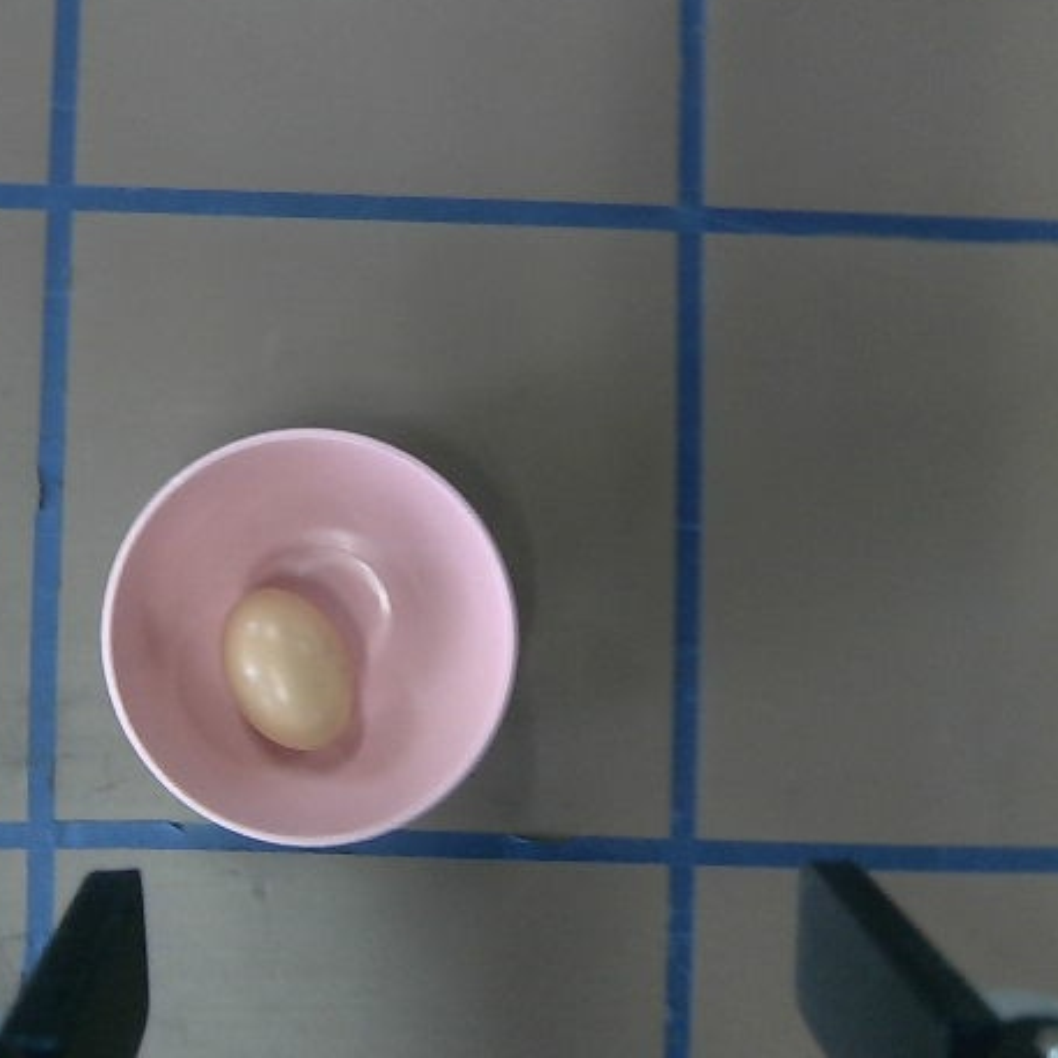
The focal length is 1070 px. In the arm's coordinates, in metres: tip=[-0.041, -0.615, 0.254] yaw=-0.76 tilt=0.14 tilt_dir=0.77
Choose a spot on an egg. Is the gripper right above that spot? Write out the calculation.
Egg: pixel (288, 665)
Going straight down, the gripper lands at: (410, 682)
Offset right in the picture ~ -0.043 m
Offset up in the picture ~ 0.009 m
Picture right, in the arm's axes = (cos(yaw), sin(yaw)) = (cos(-0.76), sin(-0.76)) = (0.725, -0.689)
Picture up, in the arm's axes = (-sin(yaw), cos(yaw)) = (0.689, 0.725)
Move = offset right * picture right + offset up * picture up = -0.043 * (0.725, -0.689) + 0.009 * (0.689, 0.725) = (-0.025, 0.036) m
Target = tip + move = (-0.041, -0.615) + (-0.025, 0.036) = (-0.066, -0.579) m
Distance to move = sqrt((-0.025)**2 + 0.036**2) = 0.044 m
Lined up (within 0.02 m)? 0.044 >= 0.02, so no
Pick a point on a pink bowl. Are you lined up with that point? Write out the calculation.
Pink bowl: pixel (329, 515)
Going straight down, the gripper lands at: (410, 682)
Offset right in the picture ~ -0.029 m
Offset up in the picture ~ 0.062 m
Picture right, in the arm's axes = (cos(yaw), sin(yaw)) = (cos(-0.76), sin(-0.76)) = (0.725, -0.689)
Picture up, in the arm's axes = (-sin(yaw), cos(yaw)) = (0.689, 0.725)
Move = offset right * picture right + offset up * picture up = -0.029 * (0.725, -0.689) + 0.062 * (0.689, 0.725) = (0.022, 0.065) m
Target = tip + move = (-0.041, -0.615) + (0.022, 0.065) = (-0.019, -0.550) m
Distance to move = sqrt(0.022**2 + 0.065**2) = 0.069 m
Lined up (within 0.02 m)? 0.069 >= 0.02, so no
